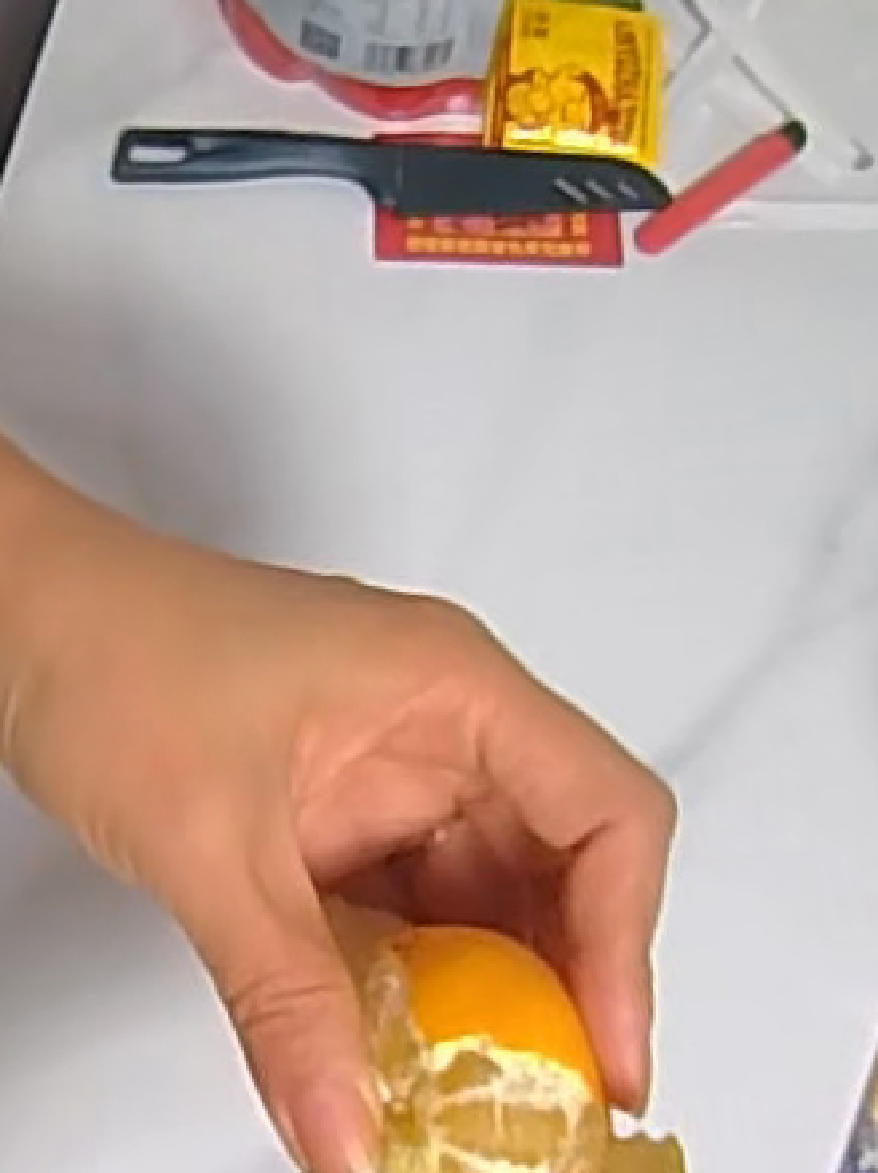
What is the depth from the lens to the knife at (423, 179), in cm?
59.6
